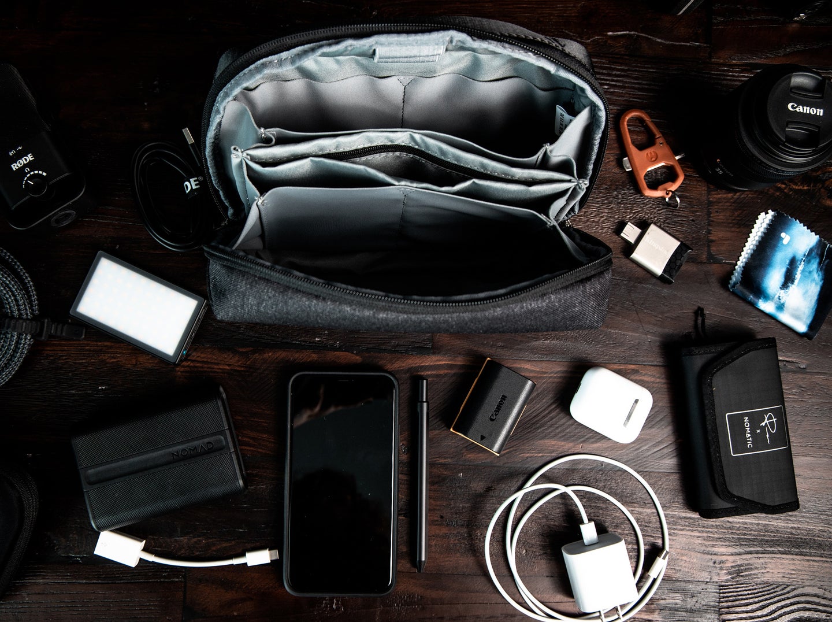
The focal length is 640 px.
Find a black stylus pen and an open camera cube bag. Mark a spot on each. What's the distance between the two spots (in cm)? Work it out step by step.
Black stylus pen: at (423, 478), depth ≈ 43.5 cm
Open camera cube bag: at (408, 181), depth ≈ 38.4 cm
Offset in the image plane ≈ 19.2 cm
Depth offset = 43.5 - 38.4 = 5.1 cm
Distance = √(offset in the image plane² + depth offset²) = √(19.2² + 5.1²) = 19.9 cm
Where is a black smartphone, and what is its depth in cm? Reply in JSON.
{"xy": [341, 484], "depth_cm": 43.3}
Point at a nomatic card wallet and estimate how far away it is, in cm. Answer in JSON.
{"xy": [738, 429], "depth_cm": 43.6}
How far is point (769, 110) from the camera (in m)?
0.400
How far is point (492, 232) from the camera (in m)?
0.425
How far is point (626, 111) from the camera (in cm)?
46.3
